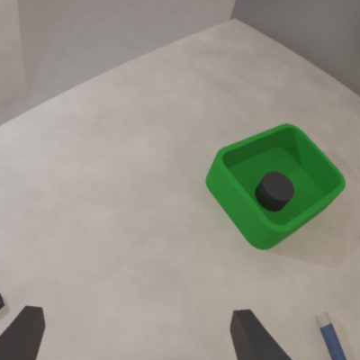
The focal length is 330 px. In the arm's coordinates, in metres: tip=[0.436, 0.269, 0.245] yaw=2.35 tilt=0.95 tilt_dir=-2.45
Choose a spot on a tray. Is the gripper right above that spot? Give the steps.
Tray: pixel (264, 157)
Going straight down, the gripper lands at: (115, 359)
Offset right in the image ≈ 0.181 m
Offset up in the image ≈ 0.237 m
Image right, in the arm's axes = (cos(yaw), sin(yaw)) = (cos(2.35), sin(2.35)) = (-0.703, 0.711)
Image up, in the arm's axes = (-sin(yaw), cos(yaw)) = (-0.711, -0.703)
Move = offset right × image right + offset up × image up = 0.181 × (-0.703, 0.711) + 0.237 × (-0.711, -0.703) = (-0.296, -0.038) m
Goal = tip + move = (0.436, 0.269) + (-0.296, -0.038) = (0.140, 0.231) m
Distance to move = √((-0.296)² + (-0.038)²) = 0.298 m
Lined up (within 0.02 m)? 0.298 ≥ 0.02, so no
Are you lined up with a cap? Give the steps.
Cap: pixel (274, 191)
Going straight down, the gripper lands at: (115, 359)
Offset right in the image ≈ 0.164 m
Offset up in the image ≈ 0.168 m
Image right, in the arm's axes = (cos(yaw), sin(yaw)) = (cos(2.35), sin(2.35)) = (-0.703, 0.711)
Image up, in the arm's axes = (-sin(yaw), cos(yaw)) = (-0.711, -0.703)
Move = offset right × image right + offset up × image up = 0.164 × (-0.703, 0.711) + 0.168 × (-0.711, -0.703) = (-0.235, -0.002) m
Goal = tip + move = (0.436, 0.269) + (-0.235, -0.002) = (0.201, 0.267) m
Distance to move = √((-0.235)² + (-0.002)²) = 0.235 m
Lined up (within 0.02 m)? 0.235 ≥ 0.02, so no
